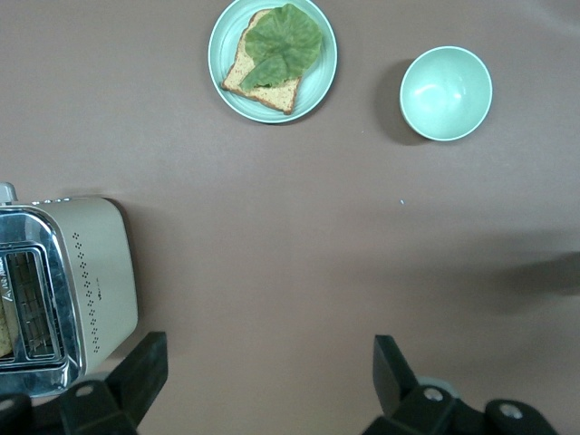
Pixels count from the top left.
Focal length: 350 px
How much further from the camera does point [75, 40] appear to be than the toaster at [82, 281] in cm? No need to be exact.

10 cm

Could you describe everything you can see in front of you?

I'm looking down at a plain greyish-brown surface with a white and chrome toaster at the left. Near the top are a pale turquoise plate holding a slice of bread with a green leaf on it, and an empty bowl in a similar colour. My dark gripper fingers show along the bottom edge.

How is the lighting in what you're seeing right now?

The scene is evenly and clearly lit, with soft shadows beside the objects.

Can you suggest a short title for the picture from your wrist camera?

Breakfast tabletop from above

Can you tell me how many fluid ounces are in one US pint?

16 fluid ounces

